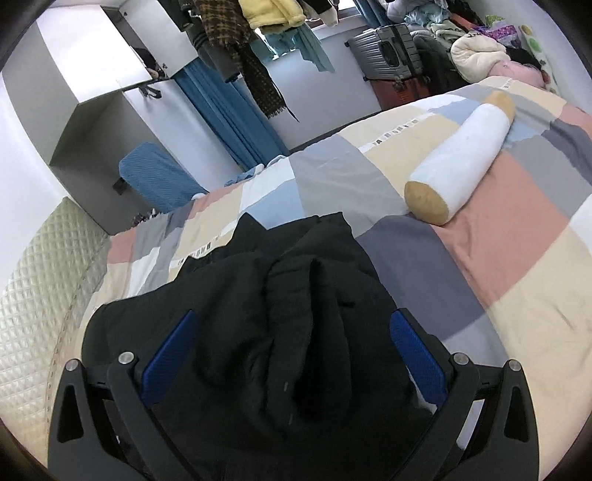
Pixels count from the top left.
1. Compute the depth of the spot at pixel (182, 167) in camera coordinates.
1.151 metres from the camera.
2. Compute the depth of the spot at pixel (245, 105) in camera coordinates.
1.602 metres from the camera.
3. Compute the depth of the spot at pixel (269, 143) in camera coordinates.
1.848 metres from the camera.
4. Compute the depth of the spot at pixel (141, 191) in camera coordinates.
0.822 metres from the camera.
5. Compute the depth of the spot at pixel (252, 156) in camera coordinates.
1.892 metres from the camera.
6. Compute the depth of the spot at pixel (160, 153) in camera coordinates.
0.986 metres from the camera.
